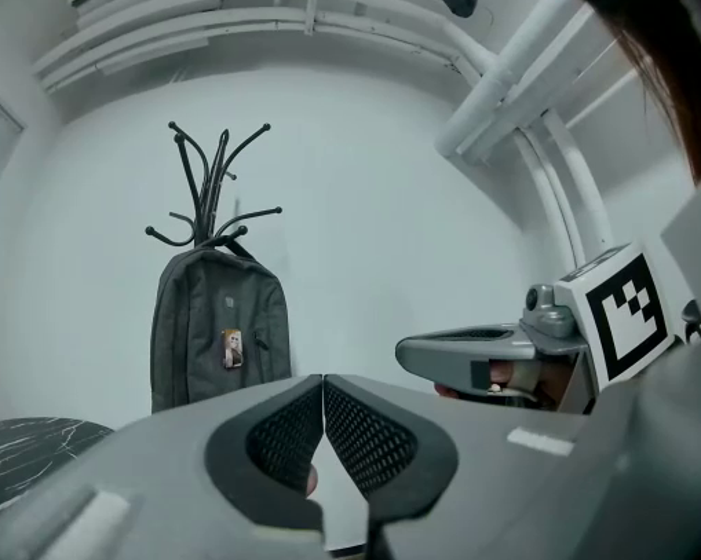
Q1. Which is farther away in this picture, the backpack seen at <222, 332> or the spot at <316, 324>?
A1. Measured from the camera, the farther of the backpack seen at <222, 332> and the spot at <316, 324> is the spot at <316, 324>.

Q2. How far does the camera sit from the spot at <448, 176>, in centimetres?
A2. The z-distance from the camera to the spot at <448, 176> is 107.4 cm.

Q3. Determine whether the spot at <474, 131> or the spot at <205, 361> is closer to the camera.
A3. In this photo, of the spot at <474, 131> and the spot at <205, 361>, the one closer to the camera is the spot at <205, 361>.

